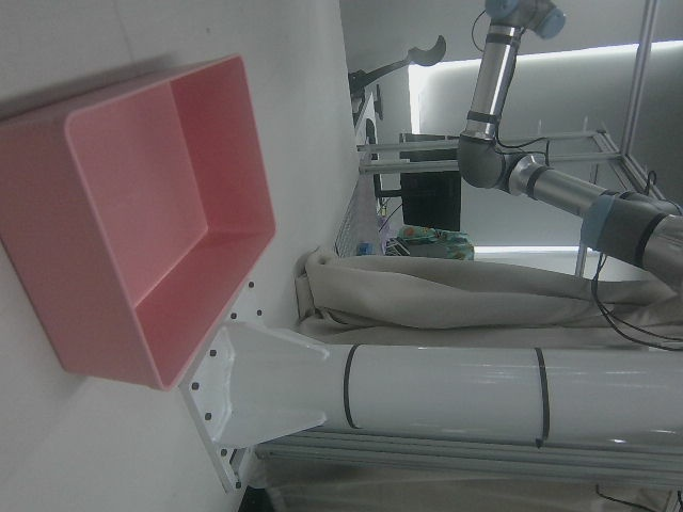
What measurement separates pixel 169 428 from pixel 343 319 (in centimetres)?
54.6

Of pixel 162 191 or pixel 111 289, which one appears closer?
pixel 111 289

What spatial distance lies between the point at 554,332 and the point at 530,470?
35.7cm

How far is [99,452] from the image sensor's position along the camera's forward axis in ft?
1.588

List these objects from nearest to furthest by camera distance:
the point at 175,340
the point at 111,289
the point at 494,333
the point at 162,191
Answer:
1. the point at 111,289
2. the point at 175,340
3. the point at 162,191
4. the point at 494,333

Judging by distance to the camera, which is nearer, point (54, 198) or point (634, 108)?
point (54, 198)

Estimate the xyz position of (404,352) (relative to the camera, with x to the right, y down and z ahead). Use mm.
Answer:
(89, 144, 718)

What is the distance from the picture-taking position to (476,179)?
1.321 m

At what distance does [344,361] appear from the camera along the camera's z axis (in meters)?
0.709

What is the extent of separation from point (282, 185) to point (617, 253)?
2.245 ft

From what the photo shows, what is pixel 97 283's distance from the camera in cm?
37.4

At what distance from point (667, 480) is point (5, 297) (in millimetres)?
875

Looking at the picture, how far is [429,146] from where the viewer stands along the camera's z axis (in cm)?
202.2

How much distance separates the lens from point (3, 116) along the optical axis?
385 millimetres

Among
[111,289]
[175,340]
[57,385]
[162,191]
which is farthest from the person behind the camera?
[162,191]

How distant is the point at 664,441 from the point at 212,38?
82.6cm

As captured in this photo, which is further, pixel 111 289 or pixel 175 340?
pixel 175 340

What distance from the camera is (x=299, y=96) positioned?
3.761 ft

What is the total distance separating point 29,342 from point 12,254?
7.6 centimetres

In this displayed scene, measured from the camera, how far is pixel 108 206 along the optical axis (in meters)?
0.503

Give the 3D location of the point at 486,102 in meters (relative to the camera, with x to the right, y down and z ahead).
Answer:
(0.356, -0.379, 1.236)

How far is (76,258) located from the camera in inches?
14.44

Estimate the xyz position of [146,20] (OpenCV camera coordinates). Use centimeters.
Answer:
(-22.9, -27.1, 57.2)
